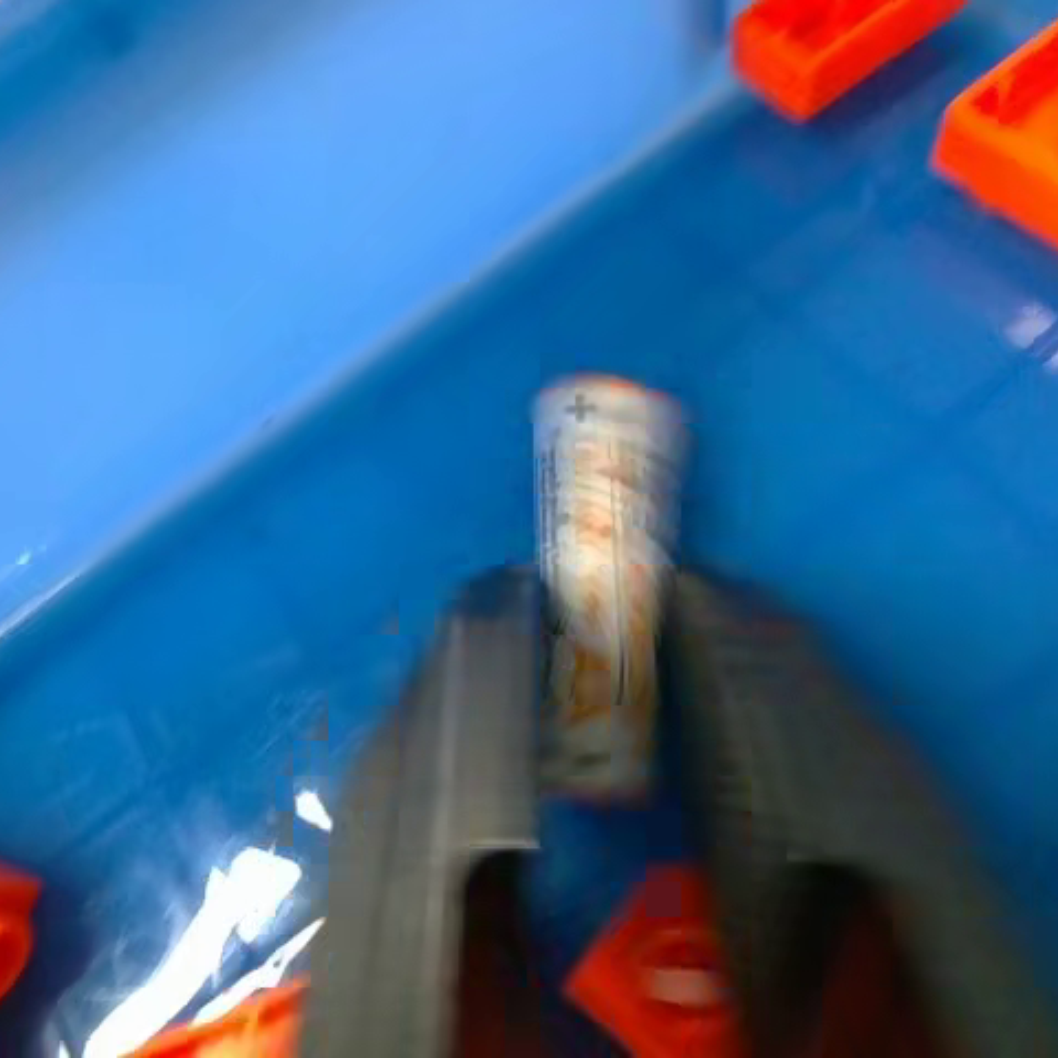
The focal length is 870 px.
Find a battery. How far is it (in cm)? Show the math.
Location: (605, 543)
Edges: (609, 375), (609, 799)
Size in the image = 799 − 375 = 424 px
Physical size ≈ 4.9 cm
Distance from the camera = focal length × physical size ÷ size in the image = 870 × 4.9 ÷ 424 = 10.1 cm
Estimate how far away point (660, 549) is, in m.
0.10
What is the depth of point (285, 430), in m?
0.12
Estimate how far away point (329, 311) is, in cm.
11.5
